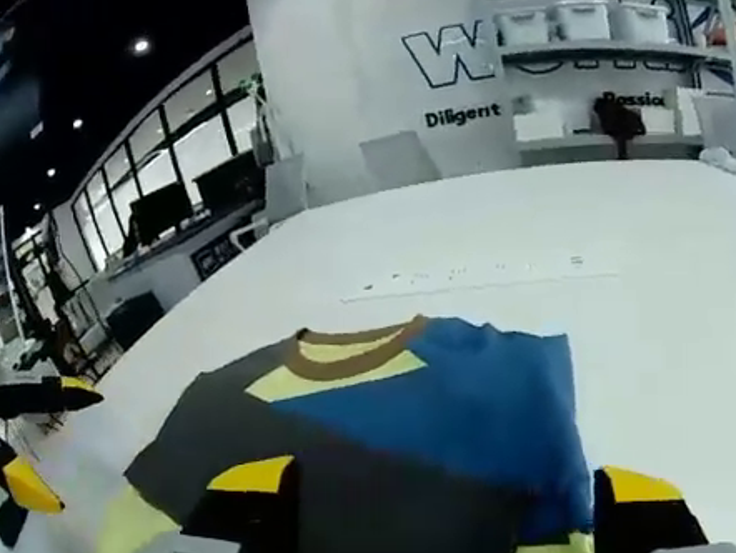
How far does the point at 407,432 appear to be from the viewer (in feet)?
0.632

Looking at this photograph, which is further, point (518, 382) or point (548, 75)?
point (548, 75)

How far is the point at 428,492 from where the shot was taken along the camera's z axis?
5.89 inches

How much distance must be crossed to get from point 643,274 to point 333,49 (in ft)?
8.460

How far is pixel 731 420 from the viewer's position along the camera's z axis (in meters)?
0.099

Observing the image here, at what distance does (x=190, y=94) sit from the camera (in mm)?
3189

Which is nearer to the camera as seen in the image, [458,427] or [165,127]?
[458,427]

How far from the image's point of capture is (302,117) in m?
2.375

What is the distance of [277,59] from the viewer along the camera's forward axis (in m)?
2.237

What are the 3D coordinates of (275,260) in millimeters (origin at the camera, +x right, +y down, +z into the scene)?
(-182, -33, 671)

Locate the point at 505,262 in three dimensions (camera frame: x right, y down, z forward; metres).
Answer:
(0.148, -0.017, 0.361)

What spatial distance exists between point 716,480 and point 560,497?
8.6cm

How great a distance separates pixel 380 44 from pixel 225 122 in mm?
1873

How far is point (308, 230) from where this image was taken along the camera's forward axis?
0.823 m

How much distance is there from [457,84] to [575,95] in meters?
0.825

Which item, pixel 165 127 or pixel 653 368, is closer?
pixel 653 368

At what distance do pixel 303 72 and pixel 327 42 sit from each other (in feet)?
0.913

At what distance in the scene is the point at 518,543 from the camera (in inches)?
4.26

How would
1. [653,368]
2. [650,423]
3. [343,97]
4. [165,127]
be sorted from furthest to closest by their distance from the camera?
[165,127]
[343,97]
[653,368]
[650,423]

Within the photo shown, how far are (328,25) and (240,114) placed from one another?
1444 mm

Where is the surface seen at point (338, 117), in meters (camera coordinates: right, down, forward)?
(-0.250, -1.142, 2.351)

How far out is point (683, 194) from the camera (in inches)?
15.73

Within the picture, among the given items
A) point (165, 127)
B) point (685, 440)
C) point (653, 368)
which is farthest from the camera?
point (165, 127)
